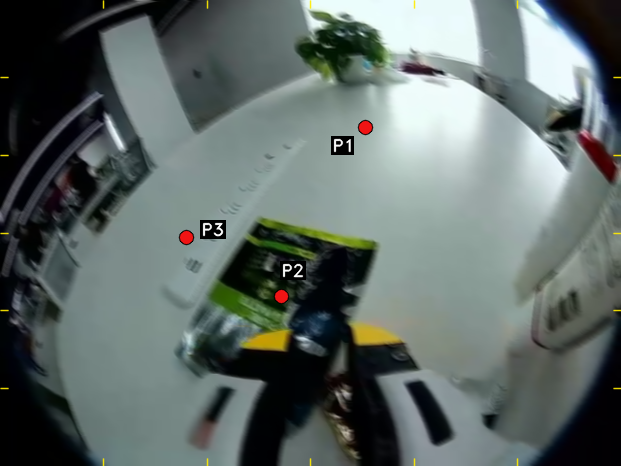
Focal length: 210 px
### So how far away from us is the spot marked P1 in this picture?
31.1 cm

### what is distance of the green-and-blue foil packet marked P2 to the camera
14.3 cm

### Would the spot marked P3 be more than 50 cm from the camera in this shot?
no

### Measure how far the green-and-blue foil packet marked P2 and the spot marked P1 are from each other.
30.4 cm

